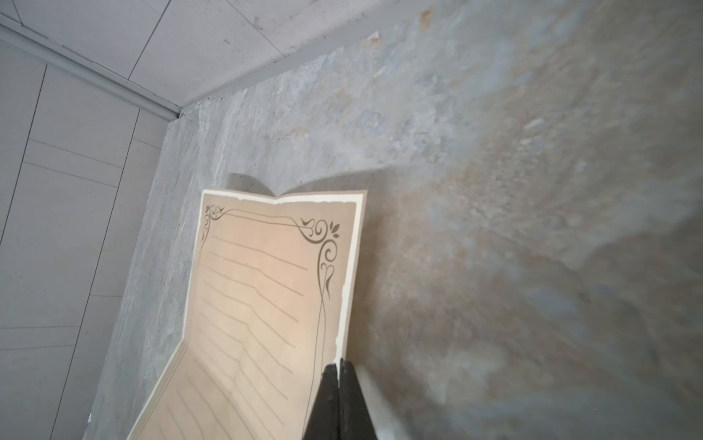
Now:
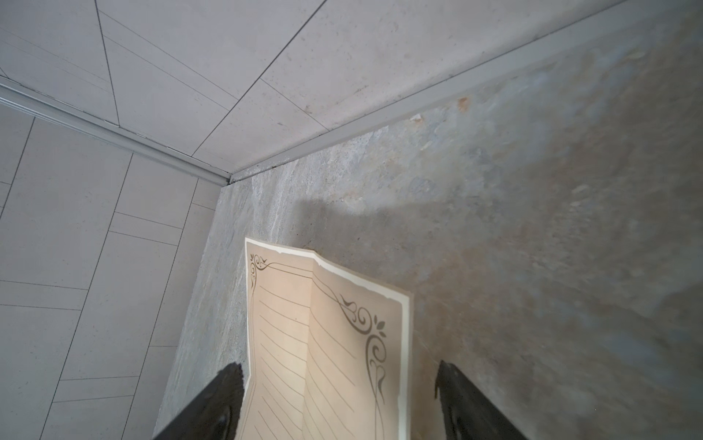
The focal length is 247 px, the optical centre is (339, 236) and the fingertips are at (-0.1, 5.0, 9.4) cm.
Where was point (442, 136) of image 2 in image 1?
[398, 60]
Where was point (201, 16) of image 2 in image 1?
out of view
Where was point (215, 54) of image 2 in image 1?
out of view
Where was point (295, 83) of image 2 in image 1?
out of view
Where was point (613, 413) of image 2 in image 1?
[523, 369]
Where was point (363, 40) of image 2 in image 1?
out of view
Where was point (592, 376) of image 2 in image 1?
[509, 331]
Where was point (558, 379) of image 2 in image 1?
[476, 334]
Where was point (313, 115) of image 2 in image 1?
[265, 32]
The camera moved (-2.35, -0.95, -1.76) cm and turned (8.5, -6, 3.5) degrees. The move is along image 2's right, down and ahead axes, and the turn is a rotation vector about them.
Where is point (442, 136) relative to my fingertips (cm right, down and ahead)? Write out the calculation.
Match in image 1: (398, 60)
Lens distortion: small
With the camera's turn undone = (398, 60) rotated by (-8.5, 6, -3.5) degrees = (410, 103)
Shift in y = 103 - 136 = -33 px
Pixels from centre = 103 - 236 = -133 px
Depth = (focal length * move down - pixels from centre * move ahead) / shift = (247 * (-0.95) - (-133) * (-1.76)) / (-33) = (-234.65 - 234.08) / (-33) = -468.73 / (-33) = 14.2 cm
Right of the camera ~ 6.0 cm
Down from the camera ~ -5.4 cm
From the fingertips = (right, down, depth) - fingertips = (6.0, -5.4, 14.2) - (-0.1, 5.0, 9.4) = (6.1, -10.4, 4.8) cm
Is that point where the fingertips would close? no
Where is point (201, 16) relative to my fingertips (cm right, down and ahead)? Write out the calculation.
Match in image 1: out of view, so can't triangulate
Depth by eye ~ 19.0 cm
Right of the camera ~ -10.5 cm
Down from the camera ~ -15.9 cm
From the fingertips = (right, down, depth) - fingertips = (-10.5, -15.9, 19.0) - (-0.1, 5.0, 9.4) = (-10.4, -20.9, 9.6) cm
Is that point where the fingertips would close? no
